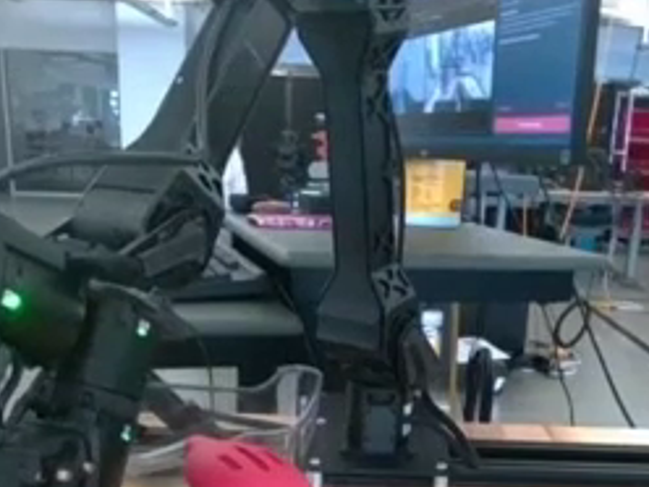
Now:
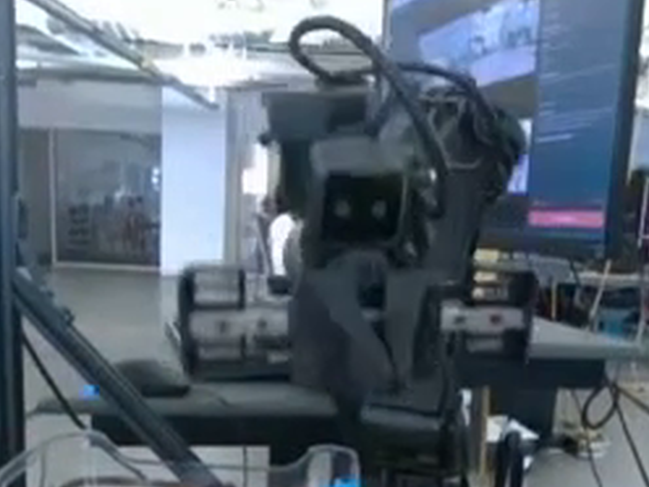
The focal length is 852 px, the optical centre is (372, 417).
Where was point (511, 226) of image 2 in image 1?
[475, 135]
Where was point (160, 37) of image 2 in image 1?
out of view
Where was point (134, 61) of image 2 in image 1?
out of view
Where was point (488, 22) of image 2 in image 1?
out of view
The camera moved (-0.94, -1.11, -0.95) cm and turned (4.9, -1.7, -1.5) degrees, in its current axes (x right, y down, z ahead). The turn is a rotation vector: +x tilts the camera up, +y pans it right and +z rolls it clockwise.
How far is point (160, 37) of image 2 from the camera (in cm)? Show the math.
In image 1: out of view, so can't triangulate
Depth ≈ 490.6 cm
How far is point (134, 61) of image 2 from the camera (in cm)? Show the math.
In image 1: out of view, so can't triangulate
Depth ≈ 482.4 cm
